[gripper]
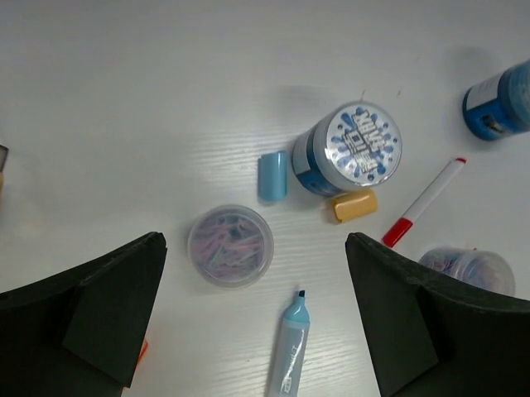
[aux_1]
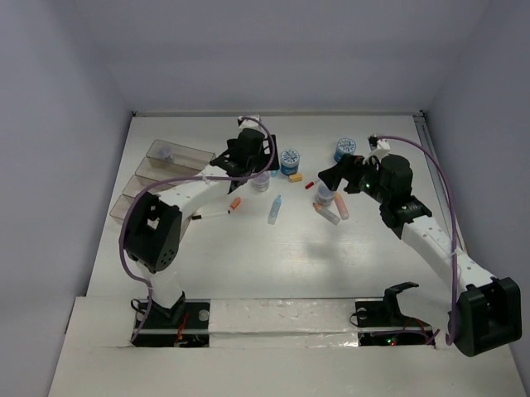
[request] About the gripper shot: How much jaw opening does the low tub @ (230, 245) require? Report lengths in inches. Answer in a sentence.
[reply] For the low tub @ (230, 245), the width is 2.3 inches.
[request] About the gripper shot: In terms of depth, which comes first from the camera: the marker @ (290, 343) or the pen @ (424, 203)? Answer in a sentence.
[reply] Of the marker @ (290, 343) and the pen @ (424, 203), the camera is closer to the marker.
